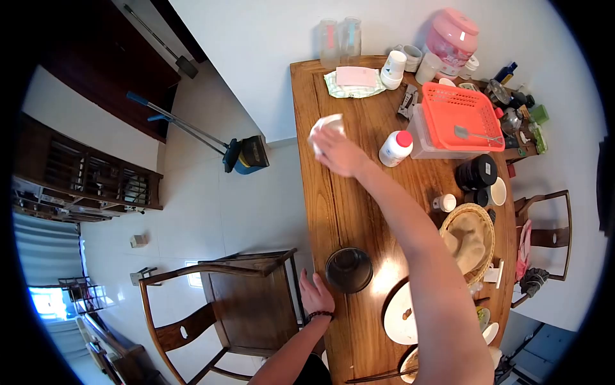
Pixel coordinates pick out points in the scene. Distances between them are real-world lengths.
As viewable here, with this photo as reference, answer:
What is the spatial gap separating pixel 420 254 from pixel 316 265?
292 mm

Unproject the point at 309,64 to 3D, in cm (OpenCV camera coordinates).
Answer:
(-1.1, -45.0, 61.4)

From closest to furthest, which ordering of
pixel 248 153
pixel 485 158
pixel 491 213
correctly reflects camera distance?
pixel 485 158 → pixel 491 213 → pixel 248 153

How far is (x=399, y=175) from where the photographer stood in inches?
20.44

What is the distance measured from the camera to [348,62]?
2.017 feet

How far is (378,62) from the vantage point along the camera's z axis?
1.923 feet

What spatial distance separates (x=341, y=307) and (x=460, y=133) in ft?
1.85

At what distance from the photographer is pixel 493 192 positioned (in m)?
0.41

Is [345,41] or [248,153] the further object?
[248,153]

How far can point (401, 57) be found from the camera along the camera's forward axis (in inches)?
17.59

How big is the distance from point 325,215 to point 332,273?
155 millimetres

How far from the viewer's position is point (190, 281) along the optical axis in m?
4.22

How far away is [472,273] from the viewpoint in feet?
1.32

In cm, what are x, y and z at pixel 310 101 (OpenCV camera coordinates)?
(-0.7, -27.1, 57.8)

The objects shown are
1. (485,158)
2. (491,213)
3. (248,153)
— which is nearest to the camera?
(485,158)

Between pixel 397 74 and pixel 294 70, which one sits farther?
pixel 294 70

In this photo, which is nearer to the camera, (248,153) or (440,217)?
(440,217)

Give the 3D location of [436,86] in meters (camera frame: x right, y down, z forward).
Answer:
(0.306, -0.251, 0.365)

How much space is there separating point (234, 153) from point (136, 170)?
3.460ft

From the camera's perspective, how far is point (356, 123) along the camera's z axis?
55.4 centimetres

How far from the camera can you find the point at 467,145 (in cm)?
36.8

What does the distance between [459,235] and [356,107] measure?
506mm

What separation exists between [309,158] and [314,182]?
0.07m
